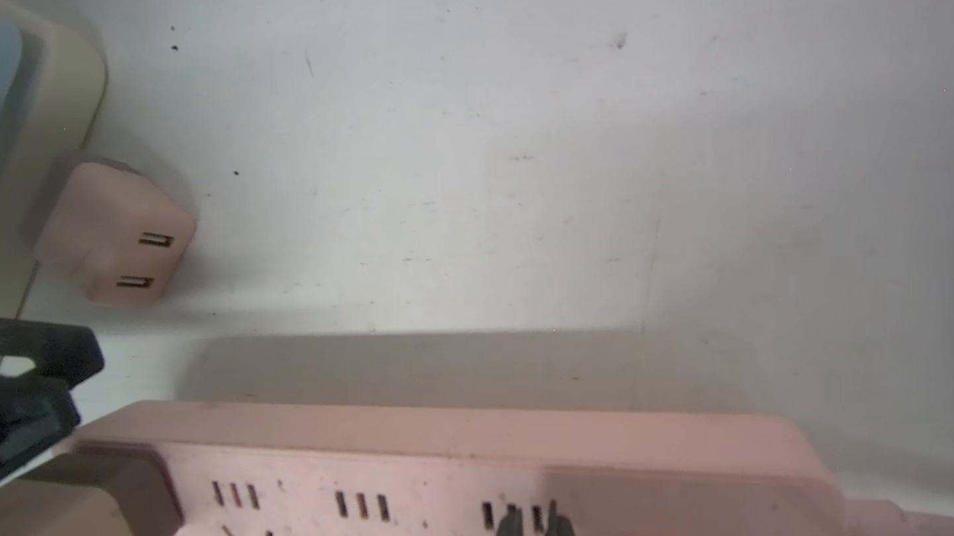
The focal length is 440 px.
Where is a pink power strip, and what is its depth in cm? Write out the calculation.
Position in the image: (359, 499)
Endpoints: (169, 473), (844, 534)
Size in pixels = sqrt((844 - 169)**2 + (534 - 473)**2) = 678 px
Actual size ~ 17.9 cm
Distance = focal length * actual size / size in pixels = 440 * 17.9 / 678 = 11.6 cm
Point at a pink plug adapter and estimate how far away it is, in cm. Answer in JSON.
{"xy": [113, 238], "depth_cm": 16.1}
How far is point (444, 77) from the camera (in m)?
0.160
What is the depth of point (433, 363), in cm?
15.4
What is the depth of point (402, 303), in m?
0.158
